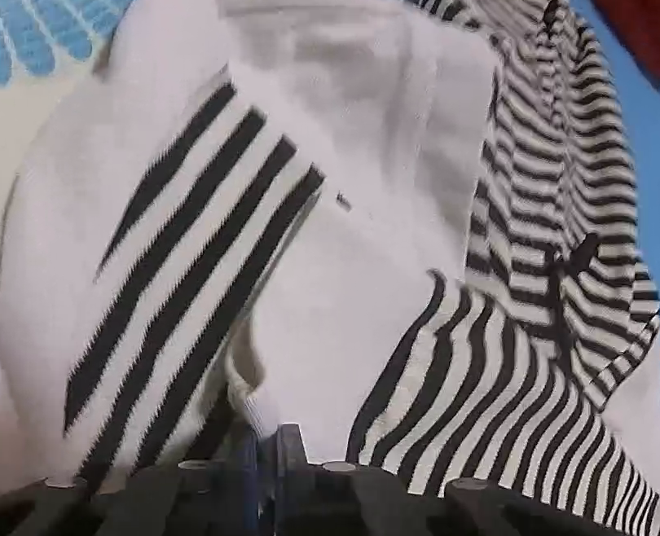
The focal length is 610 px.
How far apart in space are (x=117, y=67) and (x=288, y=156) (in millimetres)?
69

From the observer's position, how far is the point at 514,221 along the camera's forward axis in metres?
0.290

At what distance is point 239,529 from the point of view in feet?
0.328

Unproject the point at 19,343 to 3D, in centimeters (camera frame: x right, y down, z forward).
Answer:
(-8.3, 2.0, 14.8)

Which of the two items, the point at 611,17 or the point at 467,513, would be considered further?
the point at 611,17

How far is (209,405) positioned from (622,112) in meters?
0.495

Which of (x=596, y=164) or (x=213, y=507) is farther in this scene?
(x=596, y=164)

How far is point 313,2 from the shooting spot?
0.224m

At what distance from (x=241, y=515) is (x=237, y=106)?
14.6cm

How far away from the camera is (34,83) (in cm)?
17.1

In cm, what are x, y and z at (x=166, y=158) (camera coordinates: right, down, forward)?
(-4.9, -3.4, 17.9)

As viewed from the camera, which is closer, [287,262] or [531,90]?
[287,262]

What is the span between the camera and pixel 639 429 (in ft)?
1.094

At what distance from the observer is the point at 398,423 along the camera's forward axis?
0.667 ft

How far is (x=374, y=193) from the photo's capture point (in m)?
0.239

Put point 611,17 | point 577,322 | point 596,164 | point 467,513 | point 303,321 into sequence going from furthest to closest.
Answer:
point 611,17 → point 596,164 → point 577,322 → point 303,321 → point 467,513

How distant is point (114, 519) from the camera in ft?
0.266

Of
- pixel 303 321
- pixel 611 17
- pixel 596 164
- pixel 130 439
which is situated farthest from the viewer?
pixel 611 17

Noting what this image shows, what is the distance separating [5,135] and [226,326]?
0.090 meters

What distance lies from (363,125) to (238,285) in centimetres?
9.2

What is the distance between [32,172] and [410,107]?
147 millimetres

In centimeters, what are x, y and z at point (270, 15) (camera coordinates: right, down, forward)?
(-2.1, -9.8, 22.1)

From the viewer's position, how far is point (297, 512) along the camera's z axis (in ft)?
0.340
